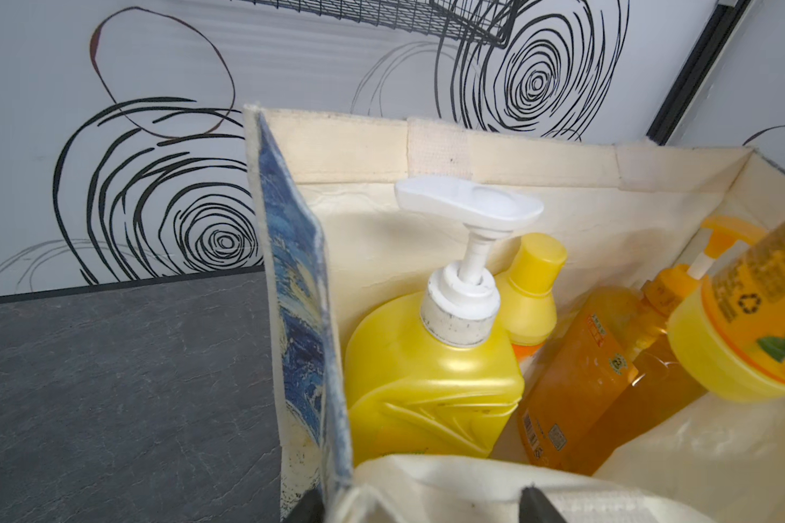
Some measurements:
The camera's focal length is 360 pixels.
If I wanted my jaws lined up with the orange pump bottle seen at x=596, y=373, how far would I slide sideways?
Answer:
Right 13.4 centimetres.
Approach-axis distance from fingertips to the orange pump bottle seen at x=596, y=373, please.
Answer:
16.0 centimetres.
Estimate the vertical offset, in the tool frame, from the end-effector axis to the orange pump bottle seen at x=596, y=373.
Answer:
Down 8.5 centimetres.
